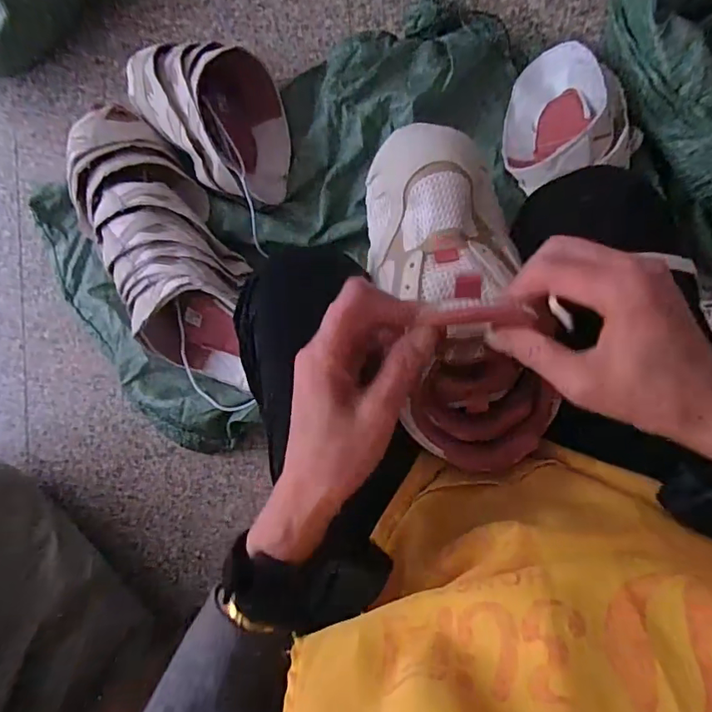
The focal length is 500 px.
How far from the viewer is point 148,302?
26.00 inches

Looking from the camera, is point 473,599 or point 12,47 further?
point 12,47

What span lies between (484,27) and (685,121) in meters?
0.31

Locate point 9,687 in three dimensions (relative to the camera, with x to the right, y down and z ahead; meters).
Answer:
(-0.372, 0.356, 0.536)

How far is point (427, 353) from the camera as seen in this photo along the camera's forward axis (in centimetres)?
28.5

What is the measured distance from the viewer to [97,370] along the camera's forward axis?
0.79 m

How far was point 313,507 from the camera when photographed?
0.852 ft

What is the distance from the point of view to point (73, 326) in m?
0.79

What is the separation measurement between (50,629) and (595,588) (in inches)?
24.49

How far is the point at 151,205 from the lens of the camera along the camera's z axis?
66.7 cm

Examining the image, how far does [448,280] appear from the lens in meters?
0.33

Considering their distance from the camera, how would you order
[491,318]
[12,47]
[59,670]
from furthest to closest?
[12,47] > [59,670] > [491,318]

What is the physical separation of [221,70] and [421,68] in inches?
10.85

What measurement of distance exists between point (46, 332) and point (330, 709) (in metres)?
0.78

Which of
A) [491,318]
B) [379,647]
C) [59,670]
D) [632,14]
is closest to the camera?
[379,647]

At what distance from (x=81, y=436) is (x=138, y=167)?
1.374ft

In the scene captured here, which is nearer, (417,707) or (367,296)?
(417,707)

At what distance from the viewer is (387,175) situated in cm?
36.3

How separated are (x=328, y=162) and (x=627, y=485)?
23.65 inches

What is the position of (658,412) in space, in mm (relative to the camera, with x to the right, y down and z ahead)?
(153, 28, 253)

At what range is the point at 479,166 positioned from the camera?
14.11 inches

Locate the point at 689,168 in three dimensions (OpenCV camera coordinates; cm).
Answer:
(42.9, -24.2, 64.3)

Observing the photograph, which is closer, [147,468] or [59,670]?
[59,670]
